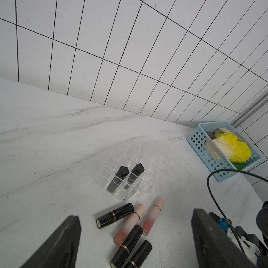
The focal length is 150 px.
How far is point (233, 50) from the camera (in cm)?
50.1
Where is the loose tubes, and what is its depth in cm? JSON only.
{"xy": [114, 214], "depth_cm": 29.3}
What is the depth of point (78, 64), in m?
0.444
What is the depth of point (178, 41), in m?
0.451
